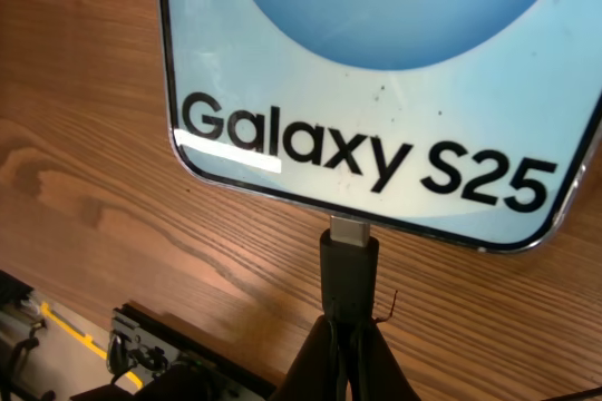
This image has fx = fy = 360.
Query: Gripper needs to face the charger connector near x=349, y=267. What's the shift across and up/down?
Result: right 1 millimetre, up 21 millimetres
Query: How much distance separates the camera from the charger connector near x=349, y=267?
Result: 85 millimetres
